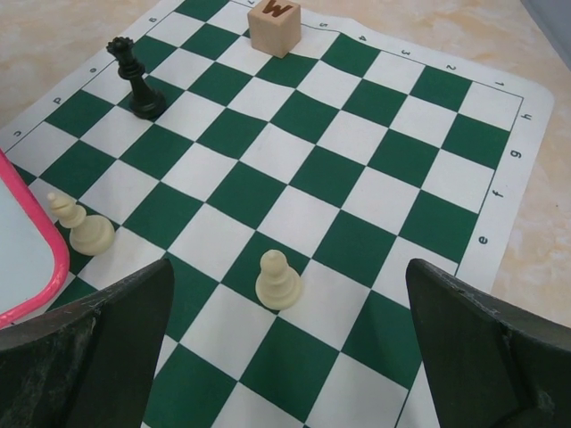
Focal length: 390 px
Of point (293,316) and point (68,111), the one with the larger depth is point (68,111).
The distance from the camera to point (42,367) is 72 mm.
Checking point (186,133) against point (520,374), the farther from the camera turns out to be point (186,133).
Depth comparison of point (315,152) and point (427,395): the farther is point (315,152).
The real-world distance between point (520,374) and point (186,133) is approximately 246 mm.
